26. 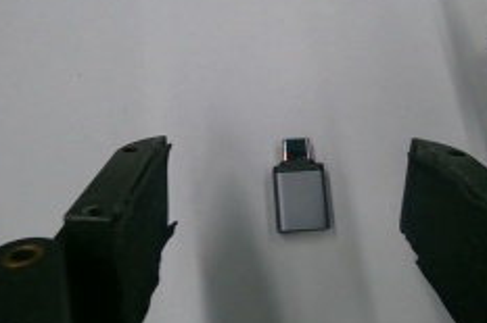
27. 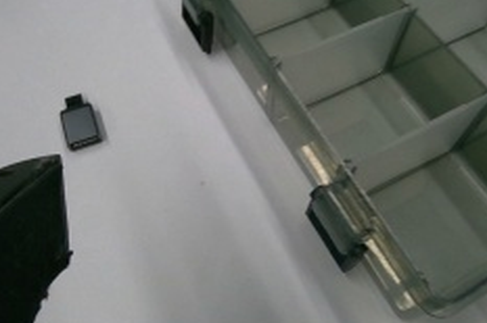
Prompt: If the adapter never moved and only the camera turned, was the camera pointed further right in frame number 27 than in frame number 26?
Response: yes

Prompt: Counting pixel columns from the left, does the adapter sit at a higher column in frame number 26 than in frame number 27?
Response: yes

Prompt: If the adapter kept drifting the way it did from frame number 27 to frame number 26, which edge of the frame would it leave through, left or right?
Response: right

